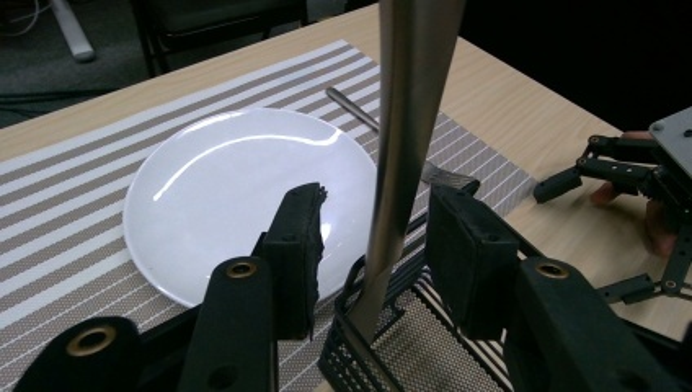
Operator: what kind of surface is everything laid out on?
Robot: it's a light wooden table with a striped placemat on it.
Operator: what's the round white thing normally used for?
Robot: serving and eating food
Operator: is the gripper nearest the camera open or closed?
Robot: it's open, with a gap between its two black fingers.
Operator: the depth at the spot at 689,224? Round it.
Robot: 24 cm
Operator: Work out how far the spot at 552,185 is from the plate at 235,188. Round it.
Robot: 27 cm
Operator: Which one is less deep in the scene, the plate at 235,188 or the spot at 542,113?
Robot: the plate at 235,188
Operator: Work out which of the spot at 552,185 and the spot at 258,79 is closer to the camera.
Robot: the spot at 552,185
